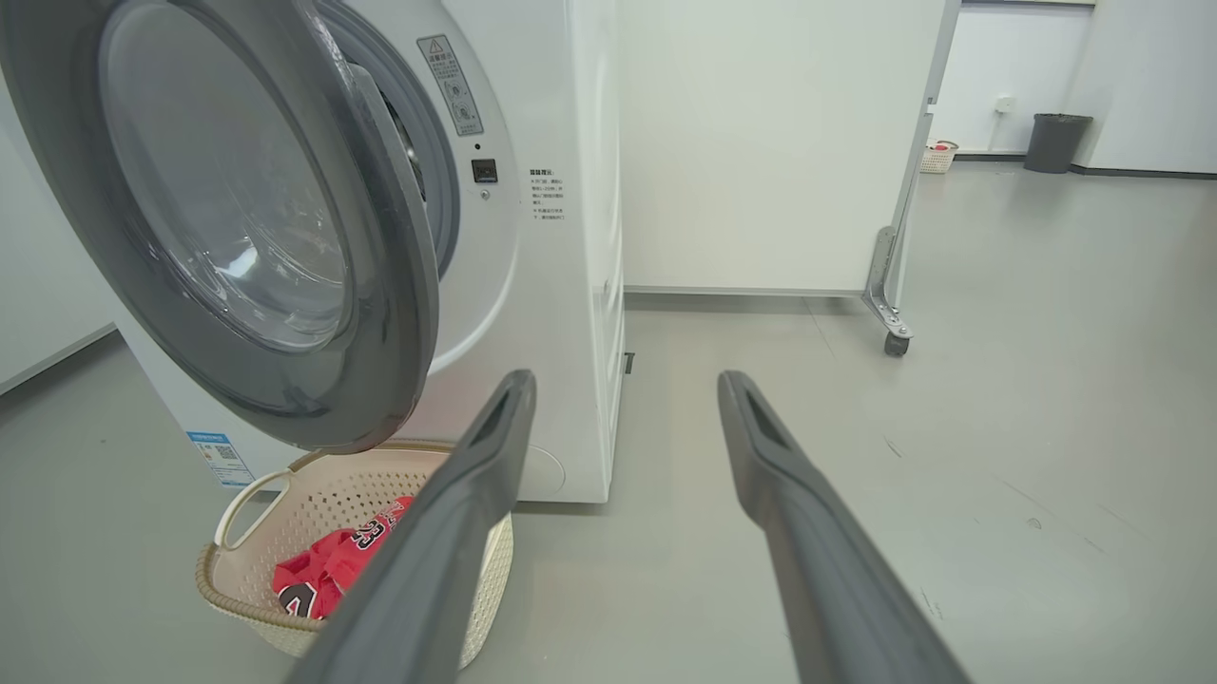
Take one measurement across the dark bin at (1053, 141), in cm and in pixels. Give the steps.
Physical span ≈ 23.3 cm
Endpoints: (1031, 137), (1078, 147)
Apparent span = √((1078 - 1031)² + (147 - 137)²) = 48 px
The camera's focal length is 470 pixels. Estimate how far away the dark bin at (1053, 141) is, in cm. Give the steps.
Depth = focal length × physical span / apparent span = 470 × 23.3 / 48 = 228.1 cm
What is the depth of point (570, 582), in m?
0.55
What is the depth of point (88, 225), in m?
0.42
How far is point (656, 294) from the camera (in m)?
1.14
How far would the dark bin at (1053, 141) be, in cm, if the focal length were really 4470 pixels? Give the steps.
Depth = focal length × physical span / apparent span = 4470 × 23.3 / 48 = 2169.8 cm
